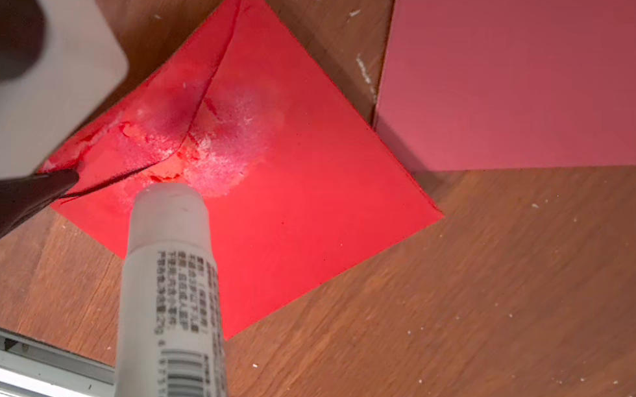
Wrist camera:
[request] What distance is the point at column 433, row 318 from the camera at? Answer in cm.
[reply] 23.1
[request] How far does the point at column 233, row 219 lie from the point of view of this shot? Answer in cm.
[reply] 17.3
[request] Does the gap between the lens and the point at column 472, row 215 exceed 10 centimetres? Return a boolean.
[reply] true
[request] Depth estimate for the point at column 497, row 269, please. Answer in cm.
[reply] 22.1
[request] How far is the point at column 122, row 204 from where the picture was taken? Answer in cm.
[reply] 15.7
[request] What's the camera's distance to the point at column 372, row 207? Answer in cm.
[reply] 18.3
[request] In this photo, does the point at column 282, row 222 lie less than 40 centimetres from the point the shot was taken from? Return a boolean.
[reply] true
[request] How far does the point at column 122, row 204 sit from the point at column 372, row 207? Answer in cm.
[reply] 9.7
